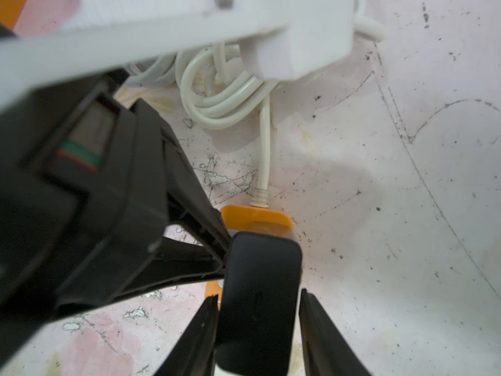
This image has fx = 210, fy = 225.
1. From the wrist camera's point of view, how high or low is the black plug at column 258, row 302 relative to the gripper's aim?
up: 1.4 centimeters
